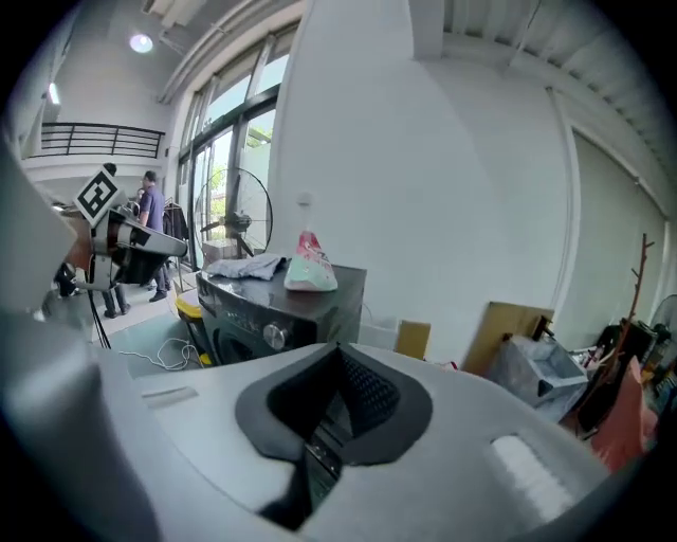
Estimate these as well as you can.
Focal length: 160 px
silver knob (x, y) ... (274, 337)
